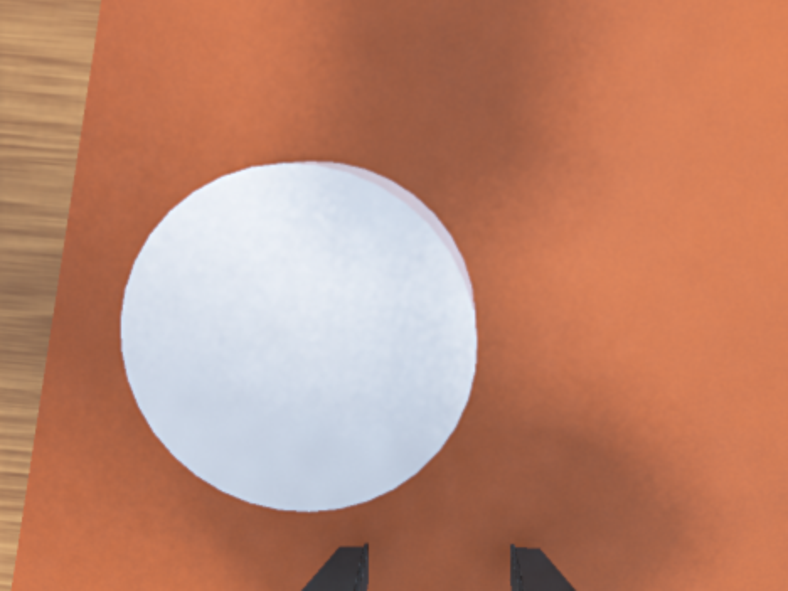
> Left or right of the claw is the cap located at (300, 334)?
That's left.
